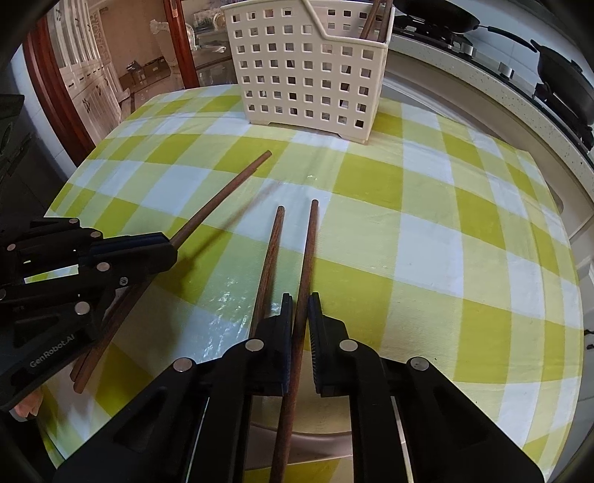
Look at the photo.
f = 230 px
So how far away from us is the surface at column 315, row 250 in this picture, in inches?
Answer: 5.9 in
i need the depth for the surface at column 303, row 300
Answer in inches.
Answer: 5.1 in
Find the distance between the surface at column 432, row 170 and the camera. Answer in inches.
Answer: 7.5 in
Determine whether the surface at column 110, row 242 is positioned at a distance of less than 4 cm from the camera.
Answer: no
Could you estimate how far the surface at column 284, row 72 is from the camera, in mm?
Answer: 167 mm
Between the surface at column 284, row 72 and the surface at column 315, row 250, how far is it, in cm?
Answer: 16.5 cm
